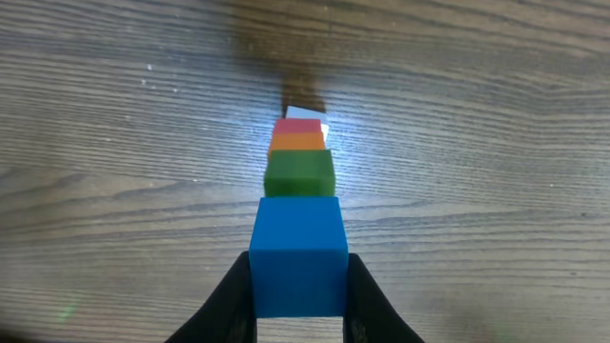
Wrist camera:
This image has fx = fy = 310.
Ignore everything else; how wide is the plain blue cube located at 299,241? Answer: 2.5cm
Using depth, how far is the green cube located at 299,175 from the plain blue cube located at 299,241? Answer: 3.6cm
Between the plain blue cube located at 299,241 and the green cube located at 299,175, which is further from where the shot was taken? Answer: the green cube
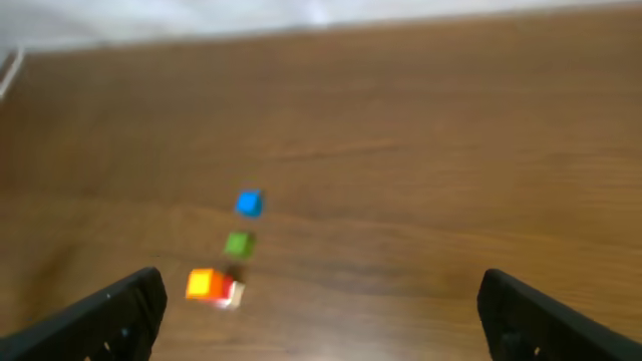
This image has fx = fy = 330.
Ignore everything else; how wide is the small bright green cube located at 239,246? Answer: 3.5cm
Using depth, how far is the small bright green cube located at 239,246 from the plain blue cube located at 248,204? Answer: 5.8cm
